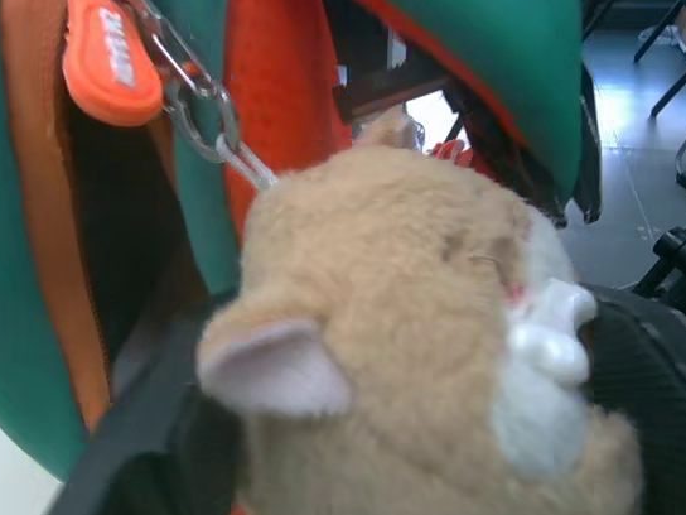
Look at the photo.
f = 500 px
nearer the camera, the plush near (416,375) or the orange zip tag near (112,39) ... plush
